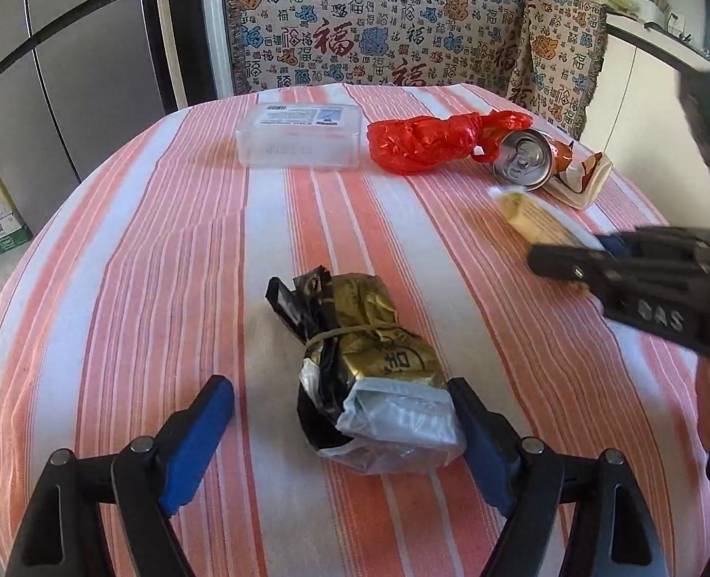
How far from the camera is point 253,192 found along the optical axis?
196mm

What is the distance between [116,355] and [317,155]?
17.7cm

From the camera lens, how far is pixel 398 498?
9.4 centimetres

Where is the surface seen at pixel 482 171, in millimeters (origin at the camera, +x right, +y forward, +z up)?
(106, 233, 96)

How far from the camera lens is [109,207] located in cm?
18.7

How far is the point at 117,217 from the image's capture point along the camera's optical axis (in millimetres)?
180

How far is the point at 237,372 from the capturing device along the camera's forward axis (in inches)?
4.76

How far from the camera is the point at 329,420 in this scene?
9.1 cm

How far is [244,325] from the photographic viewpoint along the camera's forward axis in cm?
13.5

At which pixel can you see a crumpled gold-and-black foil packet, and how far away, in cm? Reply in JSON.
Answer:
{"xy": [372, 370], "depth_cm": 9.4}

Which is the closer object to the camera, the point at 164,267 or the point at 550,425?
the point at 550,425

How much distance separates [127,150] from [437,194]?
31.3 centimetres

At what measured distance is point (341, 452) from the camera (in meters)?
0.09

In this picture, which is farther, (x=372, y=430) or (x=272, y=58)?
(x=272, y=58)

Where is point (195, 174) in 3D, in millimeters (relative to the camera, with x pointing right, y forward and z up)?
(-123, 211, 89)

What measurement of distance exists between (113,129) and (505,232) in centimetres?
105.7

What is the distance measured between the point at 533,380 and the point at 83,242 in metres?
0.29
